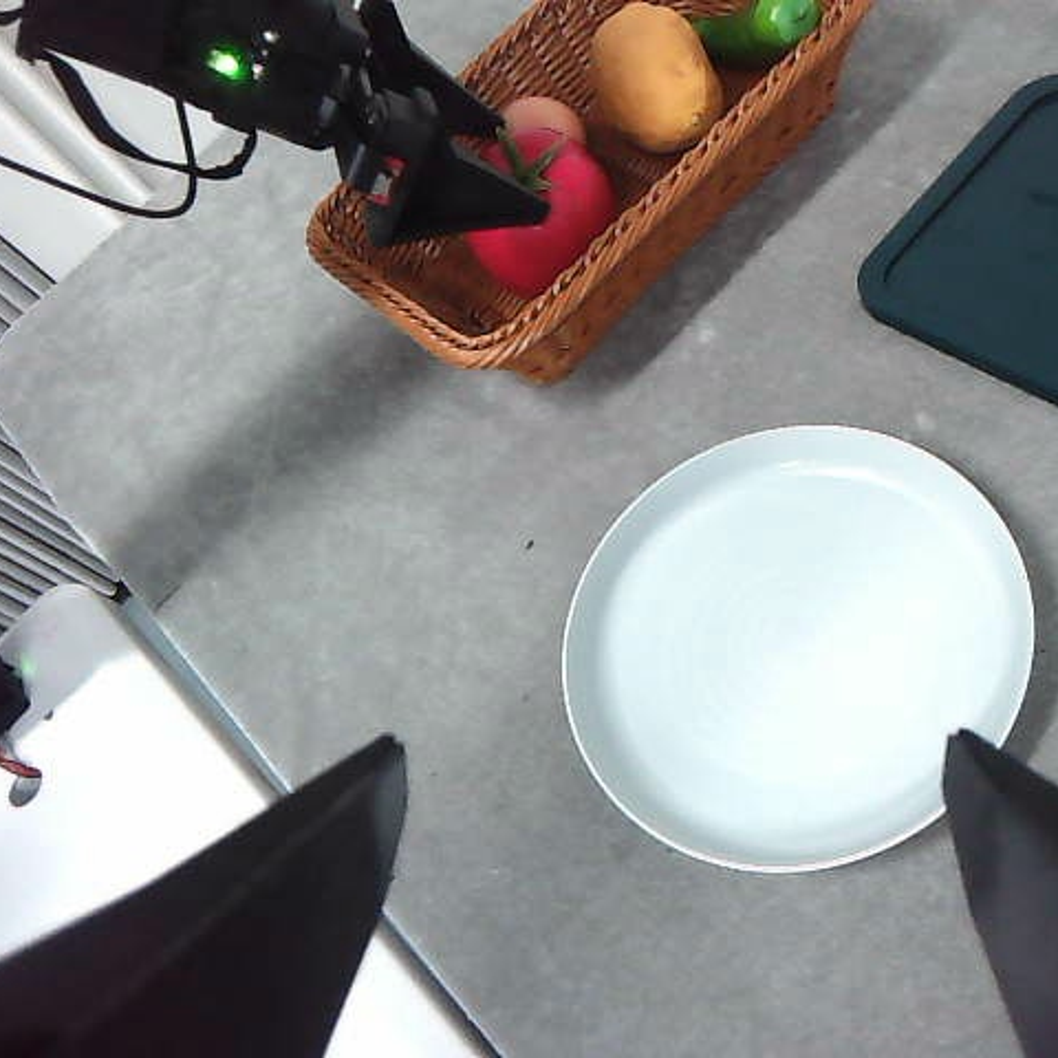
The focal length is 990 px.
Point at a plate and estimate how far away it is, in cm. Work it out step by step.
Pixel: (805, 607)
Opposite edges: (642, 828), (948, 466)
Apparent span = √((948 − 642)² + (828 − 466)²) = 474 px
Real span ≈ 18.3 cm
Depth = focal length × real span / apparent span = 990 × 18.3 / 474 = 38.2 cm
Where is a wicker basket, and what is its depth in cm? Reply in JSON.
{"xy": [508, 71], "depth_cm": 56.8}
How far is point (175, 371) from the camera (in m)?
0.625
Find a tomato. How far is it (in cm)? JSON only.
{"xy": [527, 258], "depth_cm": 48.5}
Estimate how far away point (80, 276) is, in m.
0.718
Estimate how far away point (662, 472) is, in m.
0.462
